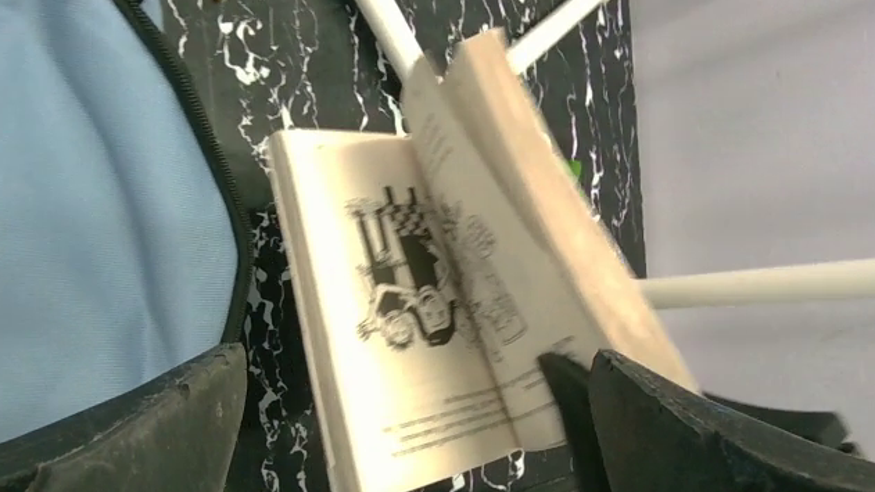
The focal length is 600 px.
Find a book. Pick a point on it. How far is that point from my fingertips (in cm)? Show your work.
Where the fingertips would meet: pixel (414, 362), depth ≈ 14.9 cm
Book: pixel (458, 268), depth ≈ 34.2 cm
Forward = object depth - fingertip depth = 34.2 - 14.9 = 19.3 cm
Right of the fingertips ≈ 2.2 cm
Down from the fingertips ≈ -3.1 cm
Distance = sqrt(forward^2 + right^2 + down^2) = sqrt(19.3^2 + 2.2^2 + (-3.1)^2) = 19.7 cm
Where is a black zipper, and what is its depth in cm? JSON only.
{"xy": [139, 21], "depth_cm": 22.7}
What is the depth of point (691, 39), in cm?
73.5
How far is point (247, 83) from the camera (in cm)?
38.0
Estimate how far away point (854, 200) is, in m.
0.612
